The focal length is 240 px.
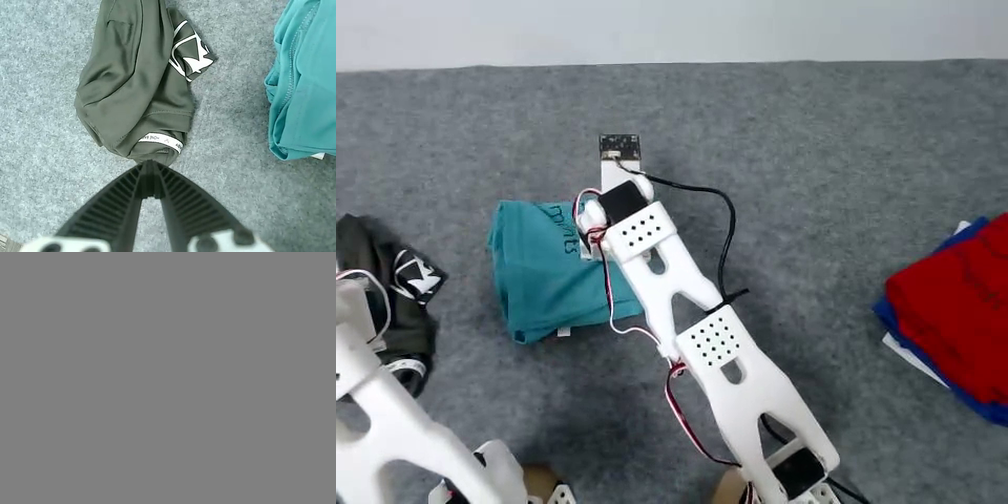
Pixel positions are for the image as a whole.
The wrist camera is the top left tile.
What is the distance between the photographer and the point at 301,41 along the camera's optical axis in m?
0.212

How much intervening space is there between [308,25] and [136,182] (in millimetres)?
212

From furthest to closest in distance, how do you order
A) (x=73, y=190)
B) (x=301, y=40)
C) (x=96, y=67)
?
(x=73, y=190) > (x=96, y=67) > (x=301, y=40)

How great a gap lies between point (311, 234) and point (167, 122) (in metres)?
0.193

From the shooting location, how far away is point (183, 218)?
89 millimetres

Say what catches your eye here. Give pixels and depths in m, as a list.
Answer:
- olive shirt [131,89]: 0.238 m

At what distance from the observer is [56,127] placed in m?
0.296

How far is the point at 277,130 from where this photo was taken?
0.228 m

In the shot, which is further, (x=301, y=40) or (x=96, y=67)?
(x=96, y=67)

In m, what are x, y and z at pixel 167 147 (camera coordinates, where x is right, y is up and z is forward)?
(0.000, -0.024, 0.268)

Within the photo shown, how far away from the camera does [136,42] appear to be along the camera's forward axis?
9.46 inches

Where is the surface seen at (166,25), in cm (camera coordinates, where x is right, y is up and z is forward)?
(-0.1, 10.1, 23.6)

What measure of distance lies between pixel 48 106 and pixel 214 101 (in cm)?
20.4

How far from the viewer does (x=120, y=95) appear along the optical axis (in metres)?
0.240

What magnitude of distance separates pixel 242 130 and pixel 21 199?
286 millimetres

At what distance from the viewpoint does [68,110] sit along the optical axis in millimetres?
294

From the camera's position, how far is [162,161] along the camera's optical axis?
0.884 ft
